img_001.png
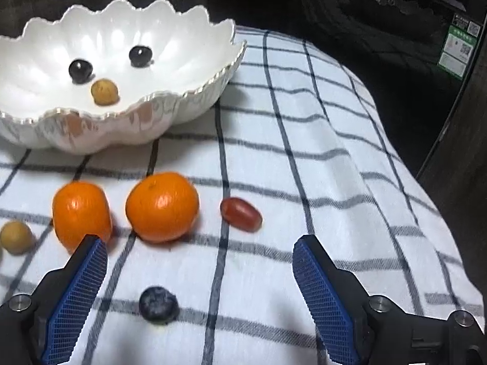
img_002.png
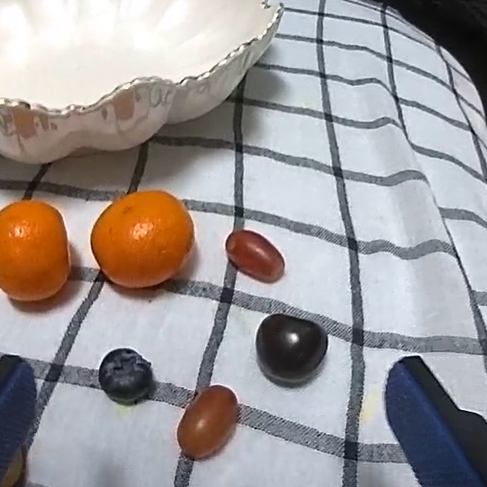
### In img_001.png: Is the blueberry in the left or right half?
left

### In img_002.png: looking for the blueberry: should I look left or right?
left

